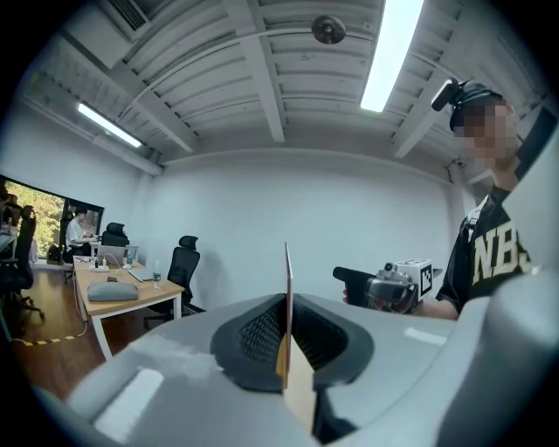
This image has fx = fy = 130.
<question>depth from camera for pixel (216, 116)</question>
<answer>144cm.</answer>
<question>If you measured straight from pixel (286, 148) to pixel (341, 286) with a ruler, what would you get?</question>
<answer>185cm.</answer>
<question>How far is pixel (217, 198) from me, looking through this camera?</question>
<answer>178cm.</answer>
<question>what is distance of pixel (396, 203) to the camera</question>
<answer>137cm.</answer>
